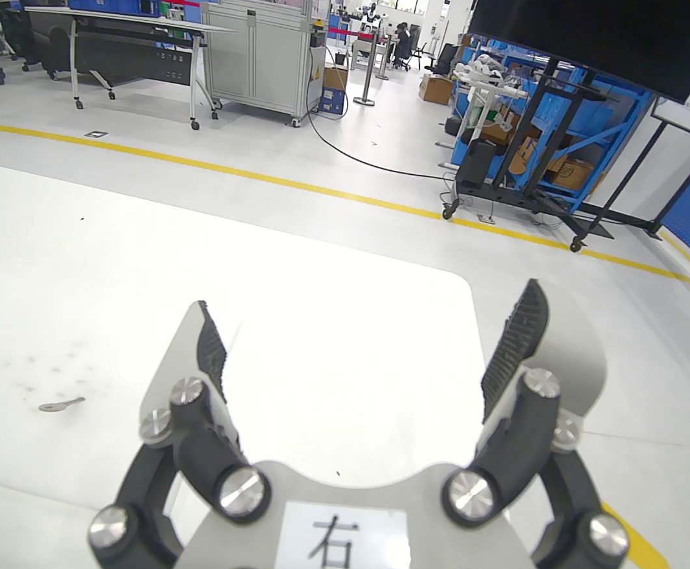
The real-world distance between the point at (x=658, y=372) and the key at (x=61, y=404) is approximately 2.1 meters.
The real-world distance between the point at (x=326, y=340) and the point at (x=648, y=336) is approximately 2.1 meters.
The real-world distance between the point at (x=672, y=380) and the point at (x=349, y=136) is approximately 3.0 meters.
The real-world distance between the point at (x=228, y=137) and the point at (x=359, y=306) is approximately 2.7 meters.
Comparing the point at (x=672, y=380) with the point at (x=359, y=306), the object at greater depth is the point at (x=672, y=380).
When the point at (x=648, y=336) and the key at (x=61, y=404) are compared by distance to the camera, the closer is the key at (x=61, y=404).
